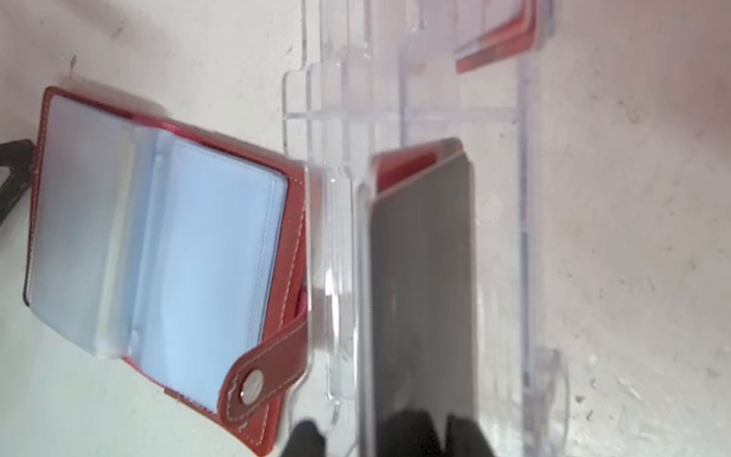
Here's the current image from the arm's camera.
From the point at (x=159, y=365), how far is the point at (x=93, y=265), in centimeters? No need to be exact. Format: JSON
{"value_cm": 6}
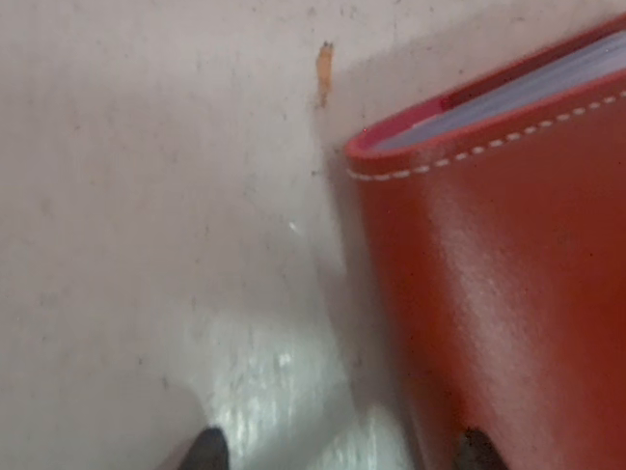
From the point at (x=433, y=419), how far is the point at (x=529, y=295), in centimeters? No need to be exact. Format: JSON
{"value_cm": 2}
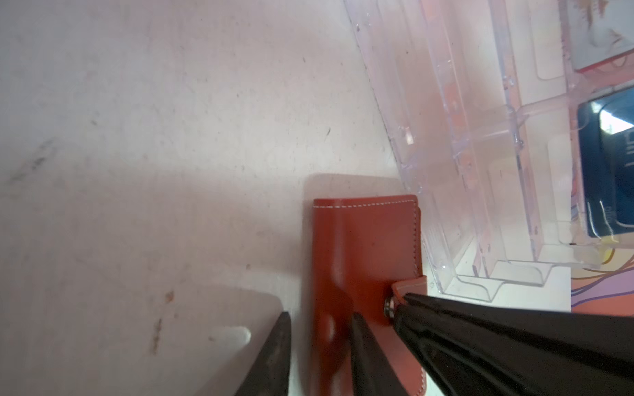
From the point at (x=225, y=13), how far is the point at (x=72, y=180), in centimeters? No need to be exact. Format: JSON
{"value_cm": 7}
